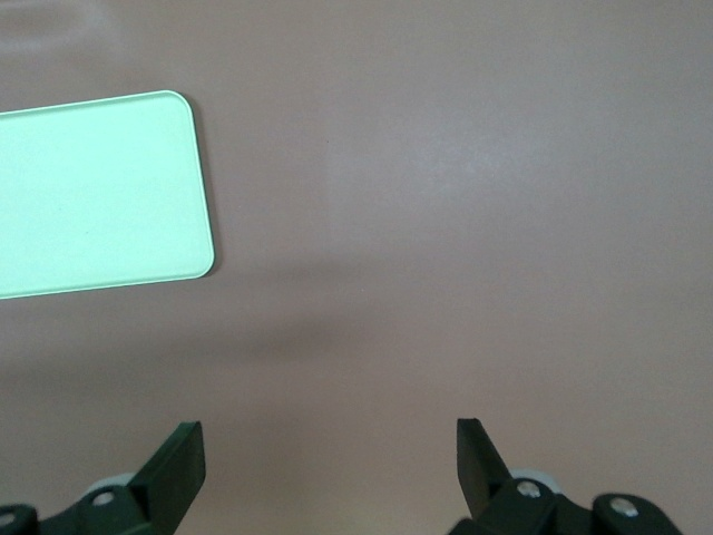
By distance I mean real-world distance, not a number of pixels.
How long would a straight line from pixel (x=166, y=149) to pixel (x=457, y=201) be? 0.417 m
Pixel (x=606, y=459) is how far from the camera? 0.644 m
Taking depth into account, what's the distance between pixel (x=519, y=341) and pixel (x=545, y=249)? 0.138 m
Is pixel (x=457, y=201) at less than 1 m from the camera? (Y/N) Y
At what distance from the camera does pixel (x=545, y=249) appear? 0.602 m
